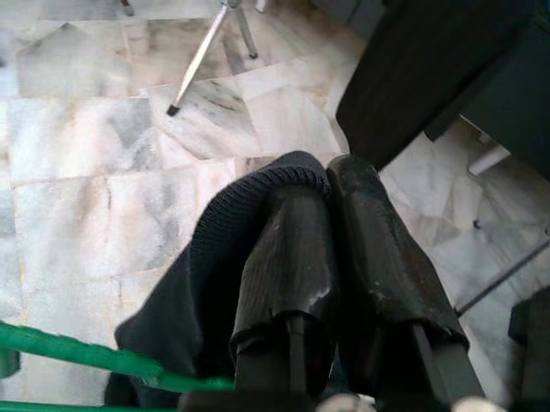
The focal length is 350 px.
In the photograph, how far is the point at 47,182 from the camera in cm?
87.6

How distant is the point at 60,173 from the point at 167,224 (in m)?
0.302

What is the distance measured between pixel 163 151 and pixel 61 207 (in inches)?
12.01

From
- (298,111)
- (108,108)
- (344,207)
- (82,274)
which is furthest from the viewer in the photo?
(298,111)

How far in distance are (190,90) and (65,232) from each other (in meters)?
0.594

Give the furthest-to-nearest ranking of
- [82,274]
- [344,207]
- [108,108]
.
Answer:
1. [108,108]
2. [82,274]
3. [344,207]

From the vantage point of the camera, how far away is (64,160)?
0.916 metres

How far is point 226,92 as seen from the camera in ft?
3.976

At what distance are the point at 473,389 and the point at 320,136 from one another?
1232 millimetres

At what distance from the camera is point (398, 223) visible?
2.75 inches

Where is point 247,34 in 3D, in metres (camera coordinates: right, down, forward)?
(-0.098, -0.574, 1.190)

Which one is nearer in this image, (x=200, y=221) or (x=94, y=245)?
(x=200, y=221)

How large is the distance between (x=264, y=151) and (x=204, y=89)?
30.3 cm

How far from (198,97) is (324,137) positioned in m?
0.463

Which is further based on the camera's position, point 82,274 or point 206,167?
point 206,167

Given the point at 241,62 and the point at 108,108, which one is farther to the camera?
the point at 241,62

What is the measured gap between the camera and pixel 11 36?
1034mm

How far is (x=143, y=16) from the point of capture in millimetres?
1252

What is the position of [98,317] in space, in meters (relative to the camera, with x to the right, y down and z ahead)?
(-0.402, 0.261, 0.781)

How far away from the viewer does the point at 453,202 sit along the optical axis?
1.331 meters

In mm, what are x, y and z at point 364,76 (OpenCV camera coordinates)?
(261, -370, 1026)

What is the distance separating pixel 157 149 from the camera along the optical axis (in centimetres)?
101.6

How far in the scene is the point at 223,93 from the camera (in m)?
1.205
